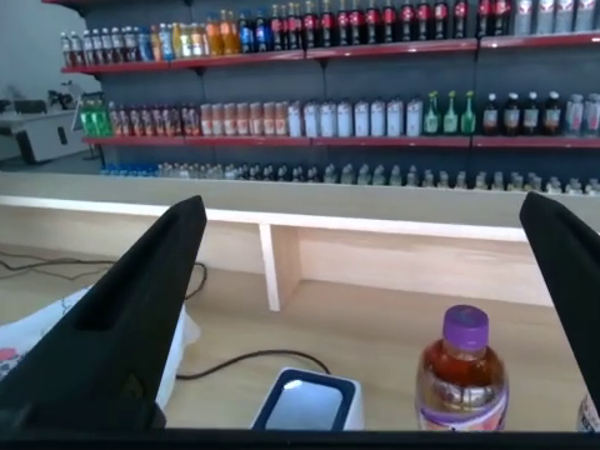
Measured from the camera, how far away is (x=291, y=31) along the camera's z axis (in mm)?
1957

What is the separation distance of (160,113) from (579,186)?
220.2 centimetres

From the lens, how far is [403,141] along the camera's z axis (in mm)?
1899

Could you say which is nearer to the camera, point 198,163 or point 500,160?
point 500,160

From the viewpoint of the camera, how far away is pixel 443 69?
6.286 ft

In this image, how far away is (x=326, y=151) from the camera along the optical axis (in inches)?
85.95

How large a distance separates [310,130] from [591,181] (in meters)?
1.353

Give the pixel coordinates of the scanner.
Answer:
(306,403)

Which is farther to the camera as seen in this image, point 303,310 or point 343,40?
point 343,40

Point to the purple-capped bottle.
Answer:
(463, 368)

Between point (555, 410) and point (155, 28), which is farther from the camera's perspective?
point (155, 28)

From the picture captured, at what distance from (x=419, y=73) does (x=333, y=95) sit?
0.466 meters

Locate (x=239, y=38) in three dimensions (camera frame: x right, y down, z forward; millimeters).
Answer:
(-298, -935, 2069)

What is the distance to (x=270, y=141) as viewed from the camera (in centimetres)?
216.8

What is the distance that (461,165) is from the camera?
1952 mm

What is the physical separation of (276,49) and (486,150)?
1135 millimetres

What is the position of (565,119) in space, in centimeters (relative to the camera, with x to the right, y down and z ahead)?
(116.1, -46.3, 167.7)

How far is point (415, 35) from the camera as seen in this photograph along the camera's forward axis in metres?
1.788

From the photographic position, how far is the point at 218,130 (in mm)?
2309
